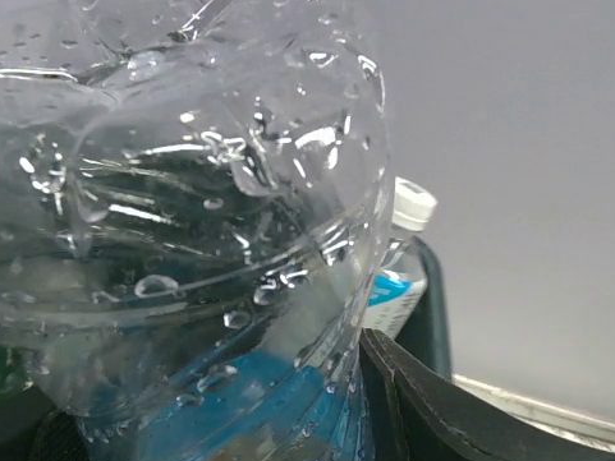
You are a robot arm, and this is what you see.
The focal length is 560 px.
What's the white cap near column 413, row 201's width? Report lengths in mm. Just the number.
Answer: 22
Straight-line distance, the white cap near column 413, row 201 to the blue label near column 386, row 289? Report lengths in mm. Just the number.
Answer: 46
Along the viewing direction, how far away is the white cap near column 413, row 201? Report lengths in mm. Just the number.
Answer: 280
